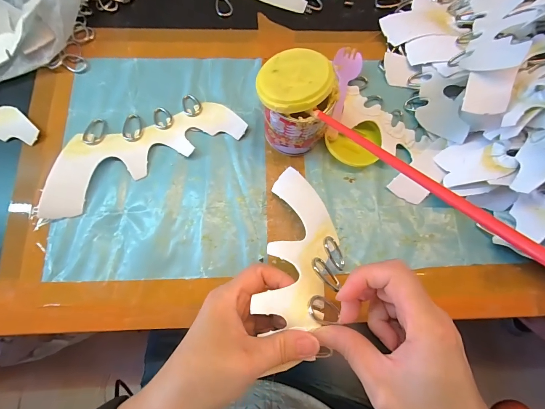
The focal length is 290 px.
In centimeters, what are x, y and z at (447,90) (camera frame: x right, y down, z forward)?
(18.4, -11.9, 30.7)

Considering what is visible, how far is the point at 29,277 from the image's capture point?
0.911ft

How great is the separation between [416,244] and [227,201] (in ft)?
0.645

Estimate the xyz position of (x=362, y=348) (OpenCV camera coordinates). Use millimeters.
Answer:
(58, 93, 188)

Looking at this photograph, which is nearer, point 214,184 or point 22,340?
point 214,184

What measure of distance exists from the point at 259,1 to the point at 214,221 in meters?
0.276

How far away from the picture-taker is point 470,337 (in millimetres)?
995

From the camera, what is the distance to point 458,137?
296 mm

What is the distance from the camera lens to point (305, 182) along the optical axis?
11.76 inches

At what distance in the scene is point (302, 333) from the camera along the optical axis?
20.4 cm

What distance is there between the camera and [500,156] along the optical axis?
270mm

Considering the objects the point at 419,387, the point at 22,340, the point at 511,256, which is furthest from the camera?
the point at 22,340

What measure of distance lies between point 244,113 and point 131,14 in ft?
0.648

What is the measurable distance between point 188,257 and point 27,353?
2.390 ft

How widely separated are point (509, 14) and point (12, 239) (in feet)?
1.761

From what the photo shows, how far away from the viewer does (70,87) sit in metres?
0.333

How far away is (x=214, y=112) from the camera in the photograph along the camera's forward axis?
0.319 m

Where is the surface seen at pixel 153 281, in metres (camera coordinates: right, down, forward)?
(-0.113, 0.073, 0.279)

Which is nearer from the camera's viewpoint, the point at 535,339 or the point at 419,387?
the point at 419,387

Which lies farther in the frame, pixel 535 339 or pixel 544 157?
pixel 535 339

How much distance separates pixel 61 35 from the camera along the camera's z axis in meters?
0.319

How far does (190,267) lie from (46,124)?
221mm

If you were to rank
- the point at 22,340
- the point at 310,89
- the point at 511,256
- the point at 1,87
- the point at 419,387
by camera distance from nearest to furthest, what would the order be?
1. the point at 419,387
2. the point at 310,89
3. the point at 511,256
4. the point at 1,87
5. the point at 22,340
